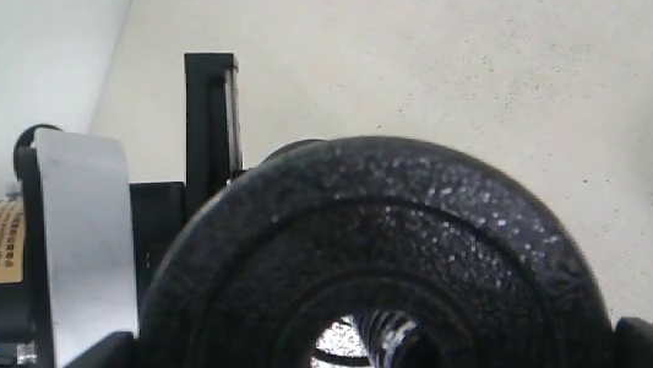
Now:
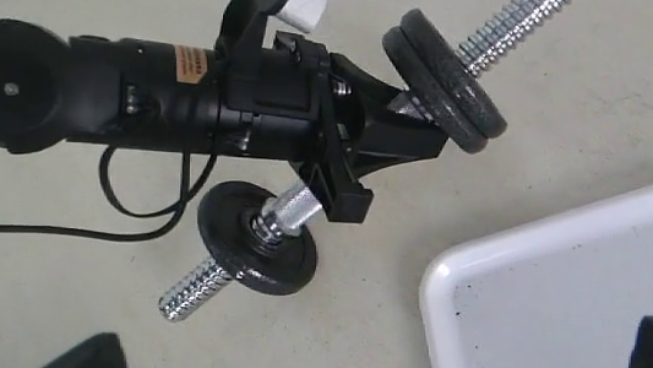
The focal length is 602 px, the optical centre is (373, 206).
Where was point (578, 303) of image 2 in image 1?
out of view
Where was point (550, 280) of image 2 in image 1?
out of view
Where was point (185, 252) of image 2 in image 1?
hidden
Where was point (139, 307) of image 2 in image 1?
hidden
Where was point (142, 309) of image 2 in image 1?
hidden
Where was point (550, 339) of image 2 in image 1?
out of view
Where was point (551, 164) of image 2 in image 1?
out of view
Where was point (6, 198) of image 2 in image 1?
hidden
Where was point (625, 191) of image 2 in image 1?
out of view
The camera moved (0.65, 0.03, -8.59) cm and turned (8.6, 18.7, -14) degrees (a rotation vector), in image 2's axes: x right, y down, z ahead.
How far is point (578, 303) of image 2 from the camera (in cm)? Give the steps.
Same point in image 1: out of view, so can't triangulate
Depth by eye ~ 35.9 cm
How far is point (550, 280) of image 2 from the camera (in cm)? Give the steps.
Same point in image 1: out of view, so can't triangulate
Depth by eye ~ 37.1 cm
